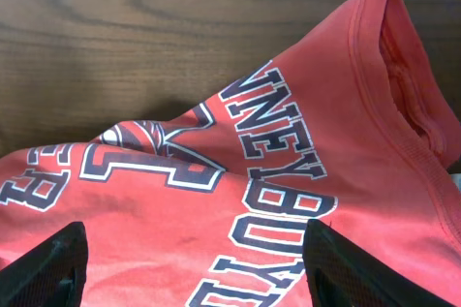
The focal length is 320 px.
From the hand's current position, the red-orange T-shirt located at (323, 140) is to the right.
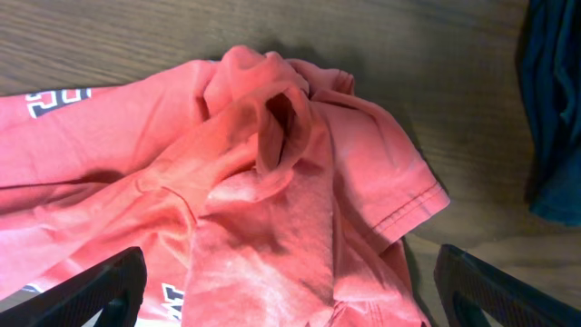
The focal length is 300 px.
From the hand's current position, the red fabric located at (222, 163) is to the left.
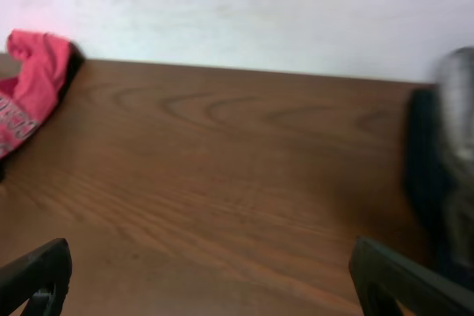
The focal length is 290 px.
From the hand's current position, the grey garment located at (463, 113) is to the right.
